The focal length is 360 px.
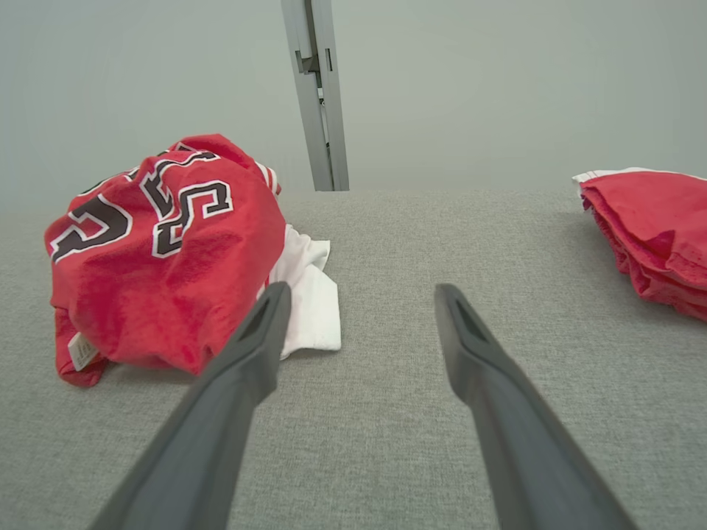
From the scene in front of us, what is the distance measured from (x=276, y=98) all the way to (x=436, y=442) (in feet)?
2.19

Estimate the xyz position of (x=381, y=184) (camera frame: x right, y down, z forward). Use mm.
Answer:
(58, -166, 754)

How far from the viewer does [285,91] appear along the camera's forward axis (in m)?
0.67

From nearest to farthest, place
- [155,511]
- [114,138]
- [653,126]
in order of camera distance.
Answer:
[155,511], [653,126], [114,138]

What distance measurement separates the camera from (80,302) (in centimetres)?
19.1

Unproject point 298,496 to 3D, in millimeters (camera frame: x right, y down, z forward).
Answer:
(-25, 106, 166)

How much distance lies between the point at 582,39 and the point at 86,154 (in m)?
0.99

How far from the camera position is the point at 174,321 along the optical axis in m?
0.21

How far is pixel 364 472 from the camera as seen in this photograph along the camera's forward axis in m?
0.17

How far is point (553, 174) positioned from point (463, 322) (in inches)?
29.19

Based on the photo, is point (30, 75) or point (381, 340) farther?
point (30, 75)

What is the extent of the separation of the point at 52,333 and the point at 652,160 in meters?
0.92

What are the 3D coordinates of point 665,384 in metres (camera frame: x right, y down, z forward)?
(0.167, 0.064, 0.192)

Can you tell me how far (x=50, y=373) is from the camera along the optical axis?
23.5cm

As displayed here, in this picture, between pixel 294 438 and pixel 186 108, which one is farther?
pixel 186 108

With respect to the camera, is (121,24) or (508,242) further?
(121,24)

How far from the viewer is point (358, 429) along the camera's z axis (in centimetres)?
18.6

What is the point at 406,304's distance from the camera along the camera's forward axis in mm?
254

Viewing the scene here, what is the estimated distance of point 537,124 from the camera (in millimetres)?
661

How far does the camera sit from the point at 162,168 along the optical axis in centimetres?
21.8

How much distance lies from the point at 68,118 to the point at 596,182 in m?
0.94

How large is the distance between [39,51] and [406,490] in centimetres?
95.6

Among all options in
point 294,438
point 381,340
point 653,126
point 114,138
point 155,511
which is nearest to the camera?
point 155,511
